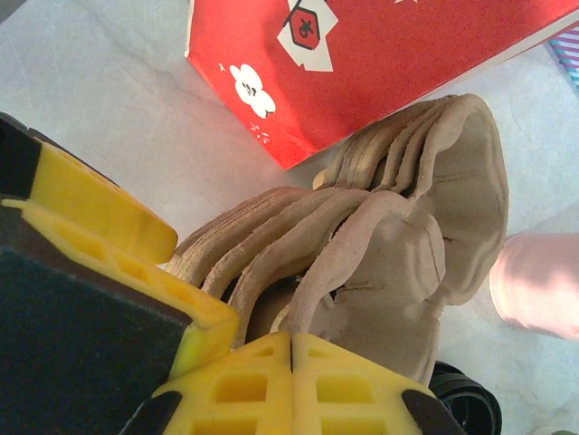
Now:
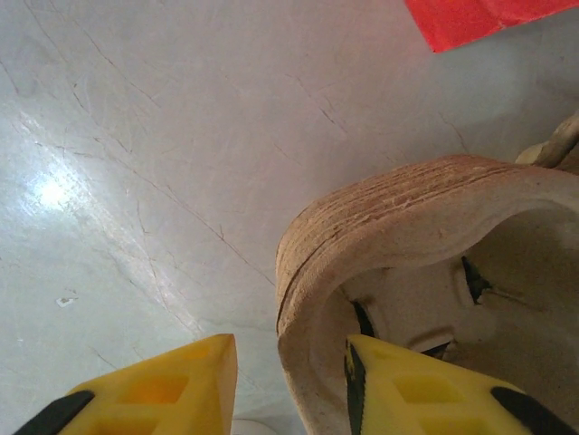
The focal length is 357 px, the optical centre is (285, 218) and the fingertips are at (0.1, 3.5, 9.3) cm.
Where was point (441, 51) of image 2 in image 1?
[286, 169]
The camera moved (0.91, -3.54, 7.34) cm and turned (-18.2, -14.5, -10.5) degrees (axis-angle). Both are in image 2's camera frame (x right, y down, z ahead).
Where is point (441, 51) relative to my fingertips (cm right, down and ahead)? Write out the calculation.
Same point in image 1: (286, 169)
Lens distortion: small
Without the rotation = (286, 169) rotated by (18.2, 14.5, 10.5) degrees = (406, 50)
Shift in x = 406 - 441 = -35 px
Pixels from centre = 406 - 285 = 121 px
Depth = (focal length * move right - pixels from centre * move ahead) / shift = (357 * 0.91 - 121 * 7.34) / (-35) = (324.87 - 888.14) / (-35) = -563.27 / (-35) = 16.1 cm
Right of the camera ~ 7.2 cm
Down from the camera ~ -7.6 cm
From the fingertips = (right, down, depth) - fingertips = (7.2, -7.6, 16.1) - (0.1, 3.5, 9.3) = (7.1, -11.1, 6.8) cm
Between the fingers? no
